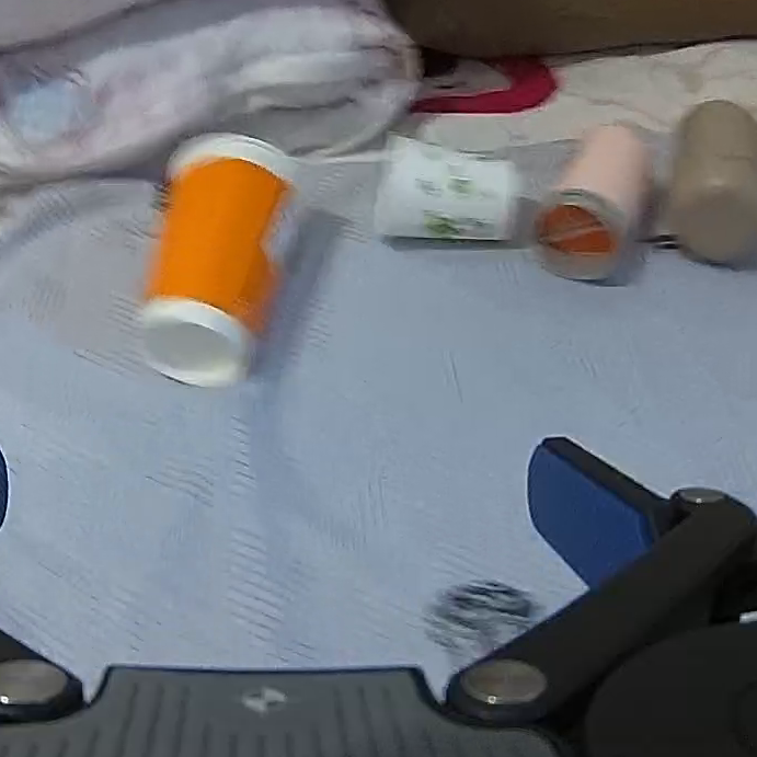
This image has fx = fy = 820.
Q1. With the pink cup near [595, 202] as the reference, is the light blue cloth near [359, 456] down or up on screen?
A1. down

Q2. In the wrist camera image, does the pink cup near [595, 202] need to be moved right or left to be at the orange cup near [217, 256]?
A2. left

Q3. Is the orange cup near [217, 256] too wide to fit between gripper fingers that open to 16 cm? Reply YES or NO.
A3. NO

